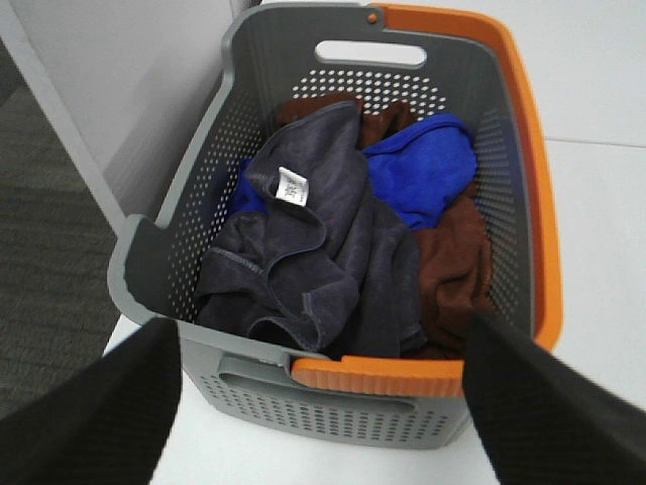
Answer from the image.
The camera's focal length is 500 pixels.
Question: Picture-wise, does getting the blue cloth at (423, 166) to the brown cloth at (455, 268) require moving it down or up?
Answer: Down.

Question: Does 0.44 m of forward motion overshoot the brown cloth at (455, 268), in terms of where the gripper's fingertips end up? Write 1 for yes and 0 for no.
Answer: 1

Question: Which way — right or left — should the gripper move to line up with the brown cloth at (455, 268)?
Answer: Right.

Question: In what sideways direction, relative to this photo, does the blue cloth at (423, 166) have to be moved to line up with the gripper?
Answer: Left.

